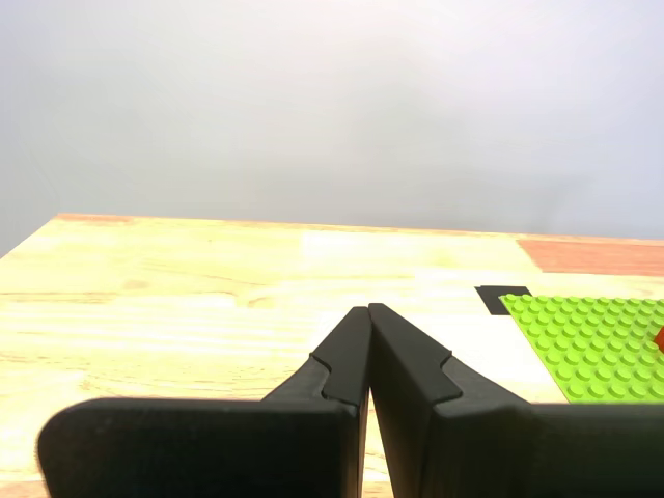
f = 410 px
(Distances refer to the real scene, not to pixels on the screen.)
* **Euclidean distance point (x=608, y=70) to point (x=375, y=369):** 113.0 cm
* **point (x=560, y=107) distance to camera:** 96.0 cm
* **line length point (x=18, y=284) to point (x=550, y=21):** 105.0 cm
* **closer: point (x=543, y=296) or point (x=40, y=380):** point (x=40, y=380)
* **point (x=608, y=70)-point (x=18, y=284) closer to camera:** point (x=18, y=284)
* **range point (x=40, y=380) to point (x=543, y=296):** 42.2 cm
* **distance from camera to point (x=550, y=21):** 87.1 cm
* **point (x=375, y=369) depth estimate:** 8.9 cm
